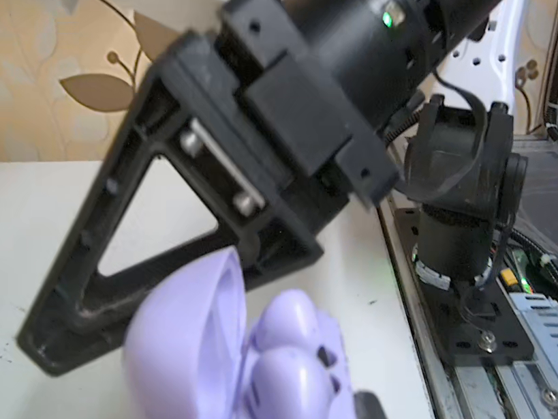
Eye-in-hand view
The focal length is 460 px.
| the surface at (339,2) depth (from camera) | 14.5 centimeters. |
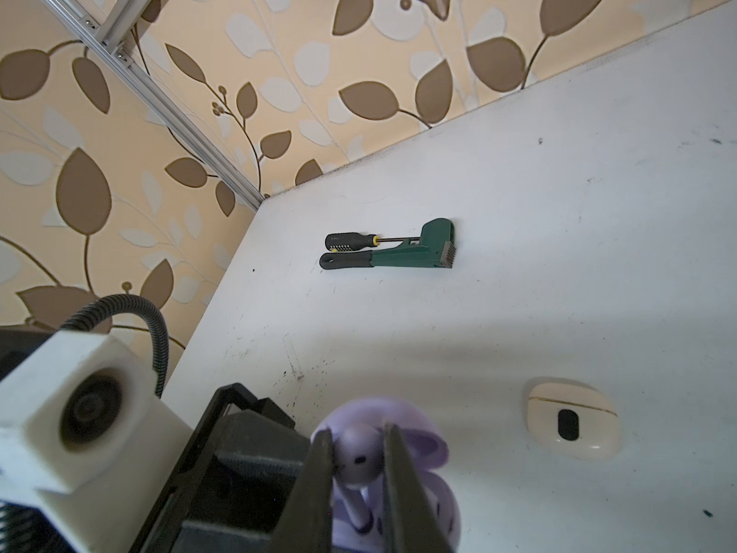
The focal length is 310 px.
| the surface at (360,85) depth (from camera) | 56.4 centimeters. |
